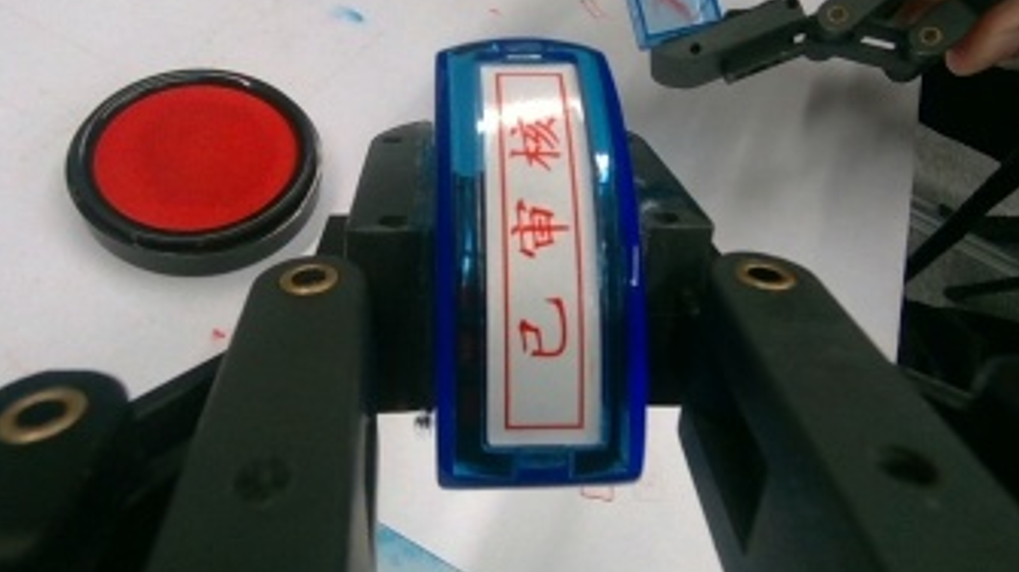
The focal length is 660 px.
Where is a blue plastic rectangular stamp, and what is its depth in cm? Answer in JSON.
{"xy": [542, 345], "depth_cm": 8.0}
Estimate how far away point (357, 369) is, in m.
0.063
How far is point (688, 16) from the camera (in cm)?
17.9
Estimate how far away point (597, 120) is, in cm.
8.9
